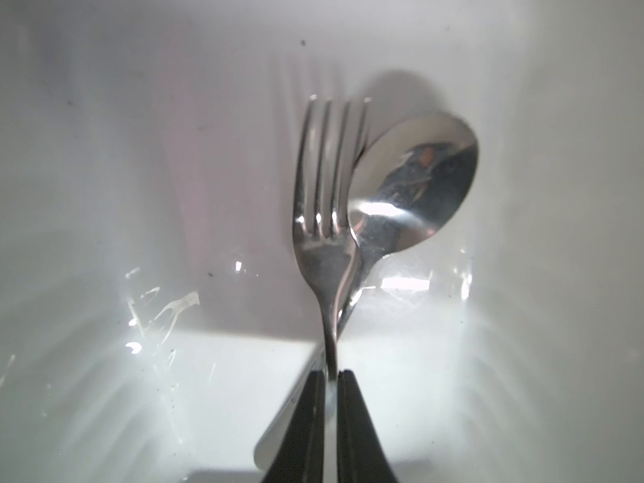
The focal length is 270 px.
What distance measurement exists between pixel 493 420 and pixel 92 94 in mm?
170

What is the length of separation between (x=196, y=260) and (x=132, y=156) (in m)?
0.04

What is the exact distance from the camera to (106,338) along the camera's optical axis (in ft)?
0.32

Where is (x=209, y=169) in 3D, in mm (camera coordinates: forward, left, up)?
(86, 35, 21)

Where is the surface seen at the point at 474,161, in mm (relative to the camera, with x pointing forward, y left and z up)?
(72, -42, 20)

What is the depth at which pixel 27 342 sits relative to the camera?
7.8cm

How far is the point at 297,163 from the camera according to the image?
0.278ft

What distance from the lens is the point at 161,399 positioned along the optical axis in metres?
0.12

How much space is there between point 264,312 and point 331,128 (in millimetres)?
68

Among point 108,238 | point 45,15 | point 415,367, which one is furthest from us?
point 415,367

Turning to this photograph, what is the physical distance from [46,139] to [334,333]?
106 mm

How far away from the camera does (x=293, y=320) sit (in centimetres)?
10.8

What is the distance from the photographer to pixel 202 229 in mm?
93

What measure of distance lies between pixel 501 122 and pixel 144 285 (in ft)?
0.42

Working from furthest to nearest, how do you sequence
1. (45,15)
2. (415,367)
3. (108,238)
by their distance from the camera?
(415,367) → (108,238) → (45,15)

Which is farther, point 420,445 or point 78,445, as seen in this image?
point 420,445

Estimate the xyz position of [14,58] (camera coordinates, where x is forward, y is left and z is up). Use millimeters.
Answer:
(74, 83, 46)

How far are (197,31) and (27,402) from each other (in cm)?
10.6

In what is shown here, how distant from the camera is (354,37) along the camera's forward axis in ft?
0.24

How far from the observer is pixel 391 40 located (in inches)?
2.86

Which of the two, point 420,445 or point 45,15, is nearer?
point 45,15

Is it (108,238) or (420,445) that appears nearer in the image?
(108,238)

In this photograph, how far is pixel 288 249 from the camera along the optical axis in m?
0.10
